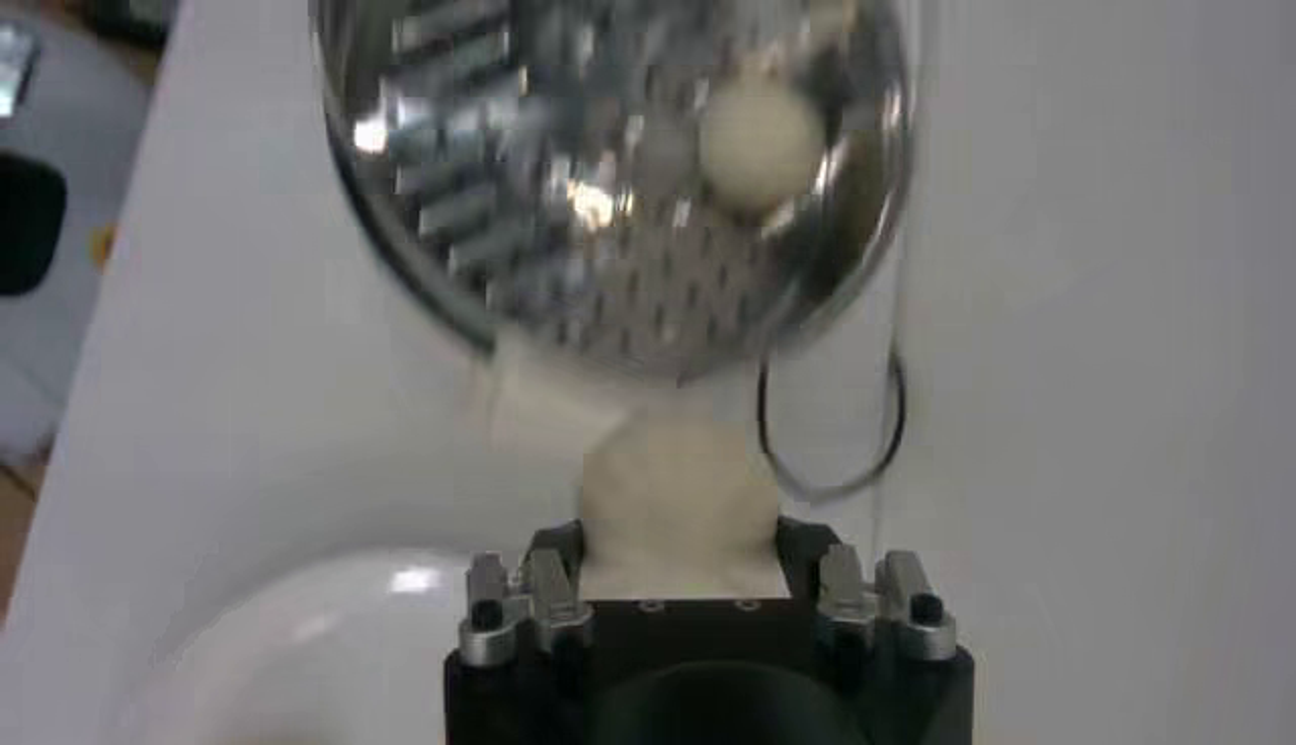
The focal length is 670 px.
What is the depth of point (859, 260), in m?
0.347
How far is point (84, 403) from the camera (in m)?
0.406
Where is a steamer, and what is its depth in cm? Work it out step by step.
Location: (608, 185)
Edge pixels: (351, 192), (906, 192)
Span in the image = 906 - 351 = 555 px
Physical span ≈ 27.6 cm
Depth = focal length * physical span / span in the image = 670 * 27.6 / 555 = 33.3 cm
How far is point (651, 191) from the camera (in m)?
0.378
